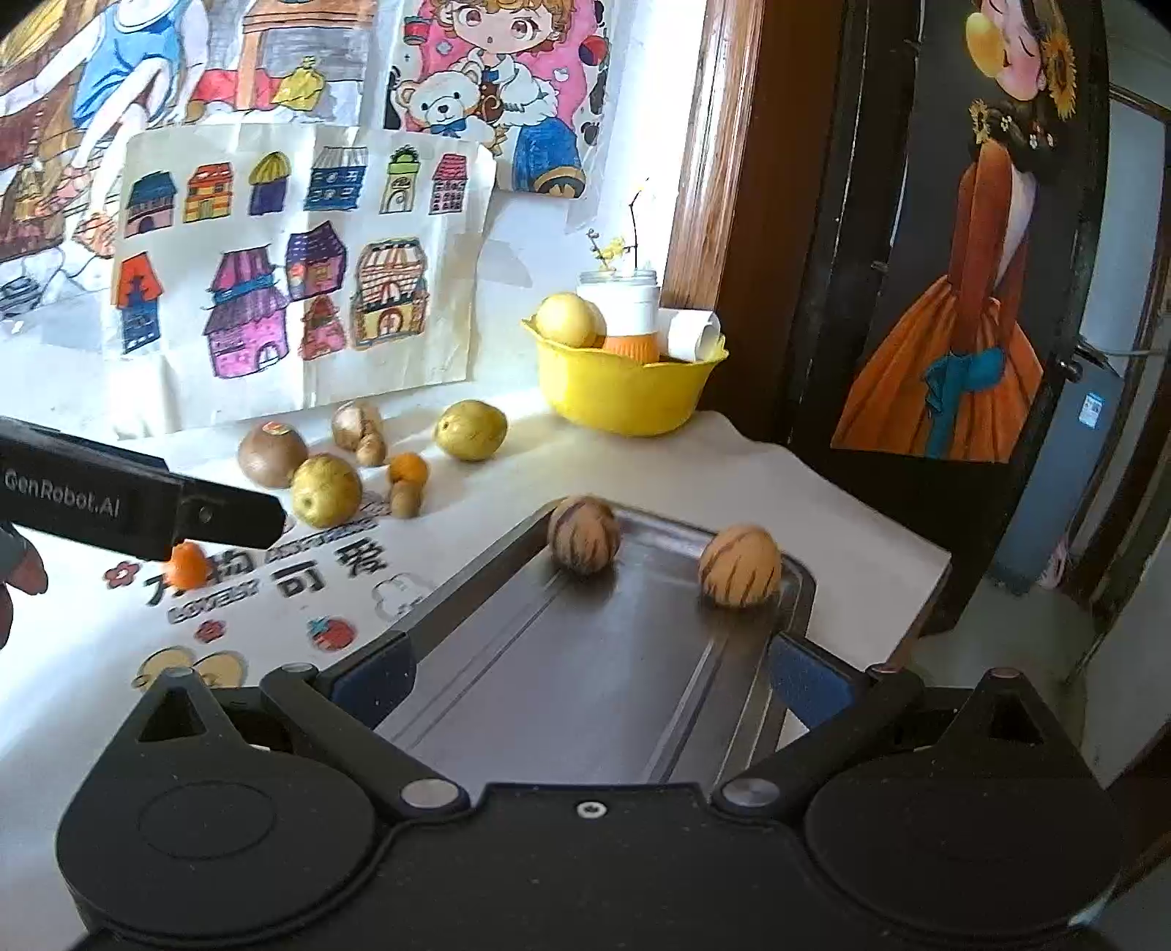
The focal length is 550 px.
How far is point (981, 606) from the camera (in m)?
1.406
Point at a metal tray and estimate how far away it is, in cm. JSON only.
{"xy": [550, 675], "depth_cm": 28.2}
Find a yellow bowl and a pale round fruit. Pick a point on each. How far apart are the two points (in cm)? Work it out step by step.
Yellow bowl: pixel (591, 388), depth ≈ 49.8 cm
Pale round fruit: pixel (741, 559), depth ≈ 31.4 cm
Gap across the image ≈ 16.6 cm
Depth gap = 49.8 - 31.4 = 18.4 cm
Distance = √(gap across the image² + depth gap²) = √(16.6² + 18.4²) = 24.8 cm
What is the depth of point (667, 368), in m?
0.473
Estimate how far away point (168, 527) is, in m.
0.097
